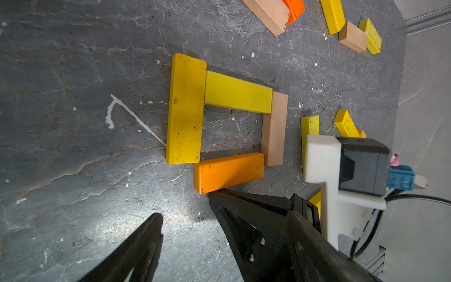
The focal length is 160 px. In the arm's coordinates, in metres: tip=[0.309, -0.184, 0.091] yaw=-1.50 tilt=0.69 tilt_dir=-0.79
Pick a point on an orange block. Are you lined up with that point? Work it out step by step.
Orange block: at (218, 173)
Spot straight below the gripper: (185, 185)
Offset right in the picture ≈ 0.030 m
Offset up in the picture ≈ 0.010 m
Picture right, in the arm's axes = (cos(yaw), sin(yaw)) = (cos(-1.50), sin(-1.50)) = (0.071, -0.997)
Picture up, in the arm's axes = (-sin(yaw), cos(yaw)) = (0.997, 0.071)
Move = offset right × picture right + offset up × picture up = 0.030 × (0.071, -0.997) + 0.010 × (0.997, 0.071) = (0.012, -0.029) m
Target = tip + move = (0.309, -0.184) + (0.012, -0.029) = (0.321, -0.213) m
Distance to move = √(0.012² + (-0.029)²) = 0.031 m
Lined up (within 0.02 m)? 0.031 ≥ 0.02, so no
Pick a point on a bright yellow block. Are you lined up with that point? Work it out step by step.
Bright yellow block: at (365, 25)
Spot straight below the gripper: (185, 185)
Offset right in the picture ≈ 0.364 m
Offset up in the picture ≈ 0.246 m
Picture right, in the arm's axes = (cos(yaw), sin(yaw)) = (cos(-1.50), sin(-1.50)) = (0.071, -0.997)
Picture up, in the arm's axes = (-sin(yaw), cos(yaw)) = (0.997, 0.071)
Move = offset right × picture right + offset up × picture up = 0.364 × (0.071, -0.997) + 0.246 × (0.997, 0.071) = (0.271, -0.345) m
Target = tip + move = (0.309, -0.184) + (0.271, -0.345) = (0.580, -0.529) m
Distance to move = √(0.271² + (-0.345)²) = 0.439 m
Lined up (within 0.02 m)? 0.439 ≥ 0.02, so no
